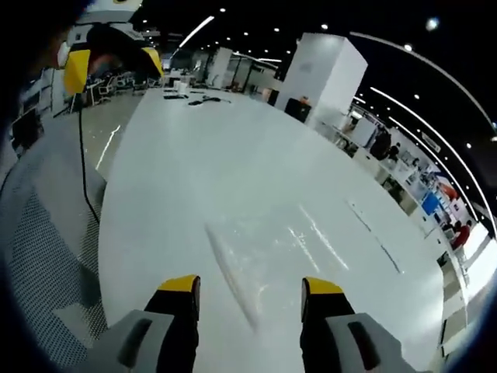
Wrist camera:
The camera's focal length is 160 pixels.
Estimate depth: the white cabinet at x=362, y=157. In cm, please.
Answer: 189.0 centimetres
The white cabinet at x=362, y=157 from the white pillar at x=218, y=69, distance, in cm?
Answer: 560.9 centimetres
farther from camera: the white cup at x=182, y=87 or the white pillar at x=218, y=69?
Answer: the white pillar
